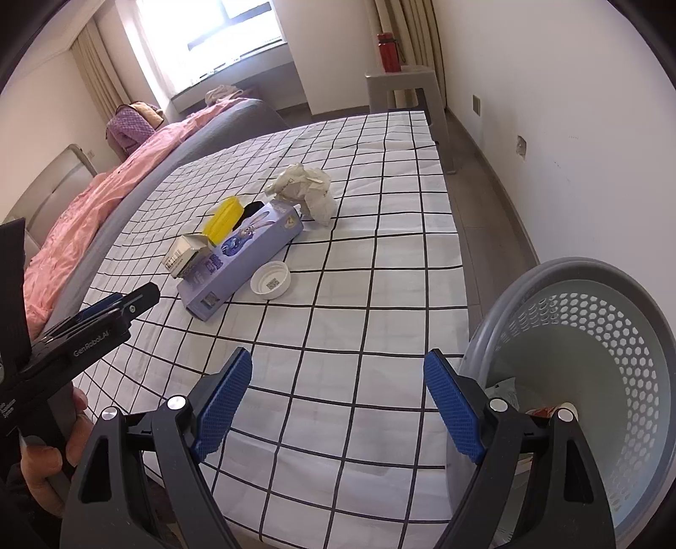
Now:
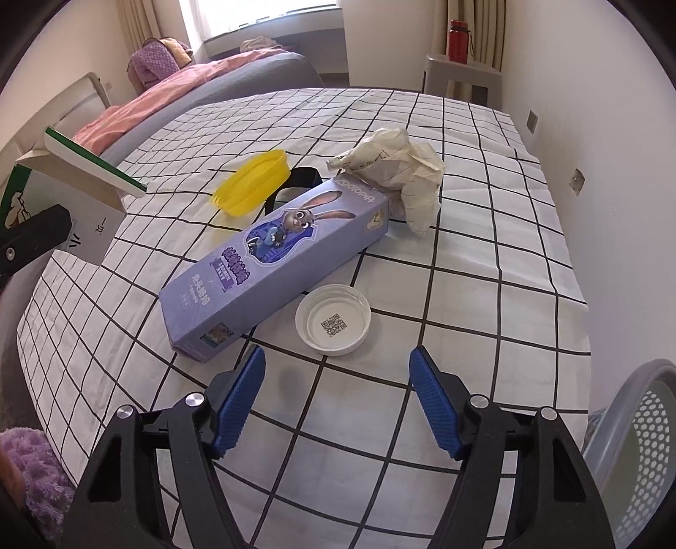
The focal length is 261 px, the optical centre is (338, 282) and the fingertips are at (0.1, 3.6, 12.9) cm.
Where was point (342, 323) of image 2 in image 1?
[277, 282]
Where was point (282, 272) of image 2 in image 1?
[239, 259]
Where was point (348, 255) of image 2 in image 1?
[280, 246]
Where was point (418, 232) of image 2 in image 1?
[323, 223]
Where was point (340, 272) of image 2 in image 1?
[277, 256]
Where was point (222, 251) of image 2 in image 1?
[209, 256]
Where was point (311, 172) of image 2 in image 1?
[259, 204]
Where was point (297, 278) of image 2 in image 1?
[250, 262]
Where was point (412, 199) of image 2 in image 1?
[310, 202]
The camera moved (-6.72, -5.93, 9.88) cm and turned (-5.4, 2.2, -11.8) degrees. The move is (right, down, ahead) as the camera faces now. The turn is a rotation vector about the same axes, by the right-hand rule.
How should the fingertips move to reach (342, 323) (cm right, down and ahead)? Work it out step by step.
Same point in image 1: (277, 282)
Lens distortion: small
With the camera's turn undone = (277, 282) rotated by (5.4, -2.2, 11.8) degrees = (270, 244)
Disparity in y = 244 − 323 = -79 px
Pixels from centre = 244 − 282 = -38 px
Depth = (focal length × move down − pixels from centre × move ahead) / disparity = (261 × (-5.93) − (-38) × 9.88) / (-79) = (-1547.73 − (-375.44)) / (-79) = -1172.29 / (-79) = 14.8 cm
Right of the camera = (x − centre x) × depth / focal length = (342 − 338) × 14.8 / 261 = 0.2 cm
Down from the camera = (y − centre y) × depth / focal length = (323 − 282) × 14.8 / 261 = 2.3 cm
From the fingertips = (right, down, depth) − fingertips = (0.2, 2.3, 14.8) − (0.1, 3.6, 12.9) = (0.1, -1.3, 1.9) cm
Would closing now pinch that exact spot? no
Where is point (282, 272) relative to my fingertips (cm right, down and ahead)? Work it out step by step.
Same point in image 1: (239, 259)
Lens distortion: small
With the camera's turn undone = (239, 259) rotated by (5.4, -2.2, 11.8) degrees = (235, 212)
Disparity in y = 212 − 272 = -60 px
Pixels from centre = 212 − 282 = -70 px
Depth = (focal length × move down − pixels from centre × move ahead) / disparity = (261 × (-5.93) − (-70) × 9.88) / (-60) = (-1547.73 − (-691.6)) / (-60) = -856.13 / (-60) = 14.3 cm
Right of the camera = (x − centre x) × depth / focal length = (282 − 338) × 14.3 / 261 = -3.1 cm
Down from the camera = (y − centre y) × depth / focal length = (272 − 282) × 14.3 / 261 = -0.5 cm
From the fingertips = (right, down, depth) − fingertips = (-3.1, -0.5, 14.3) − (0.1, 3.6, 12.9) = (-3.2, -4.1, 1.4) cm
Would closing now pinch that exact spot? no
